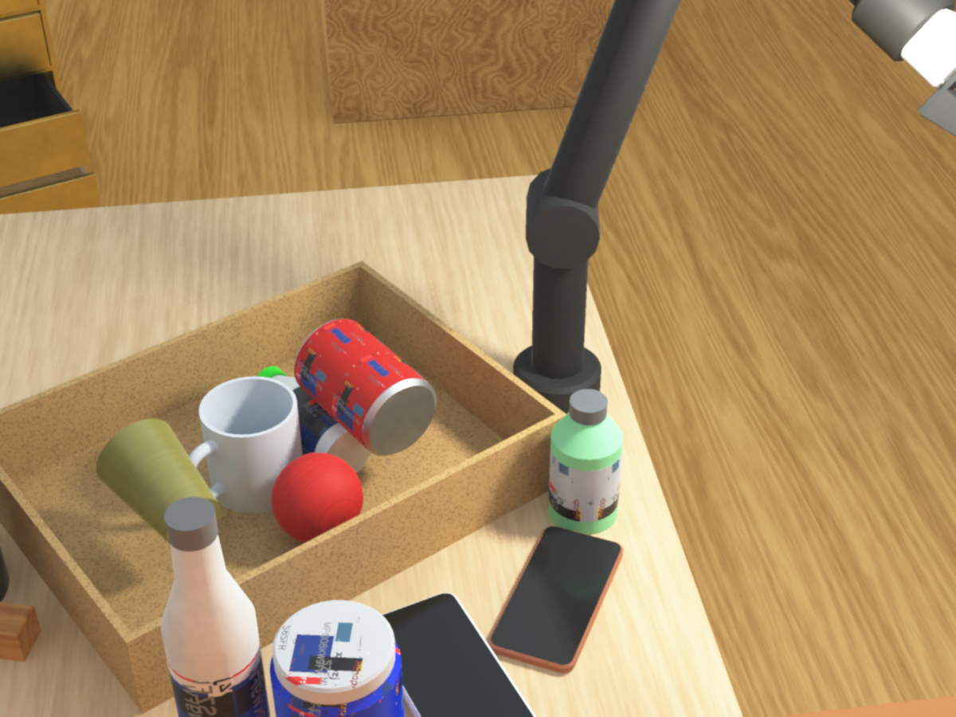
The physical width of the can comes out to 72 millimetres.
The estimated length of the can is 126 millimetres.
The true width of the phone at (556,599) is 69 millimetres.
